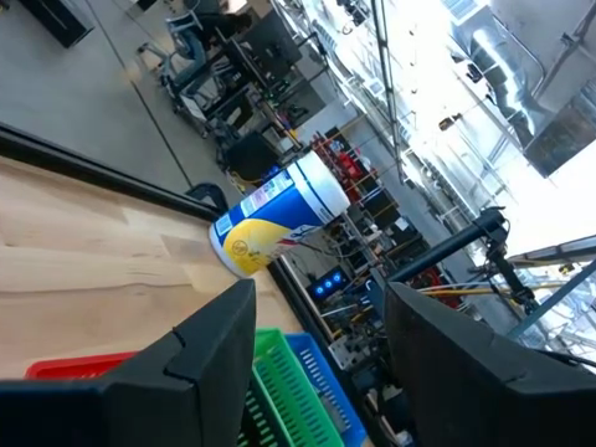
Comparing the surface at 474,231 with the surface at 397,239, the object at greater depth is the surface at 397,239.
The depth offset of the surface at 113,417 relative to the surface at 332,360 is -73.2 cm.
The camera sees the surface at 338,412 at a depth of 55.5 cm.
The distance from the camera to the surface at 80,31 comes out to 263.5 cm.
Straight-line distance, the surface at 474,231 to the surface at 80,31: 279.1 cm.
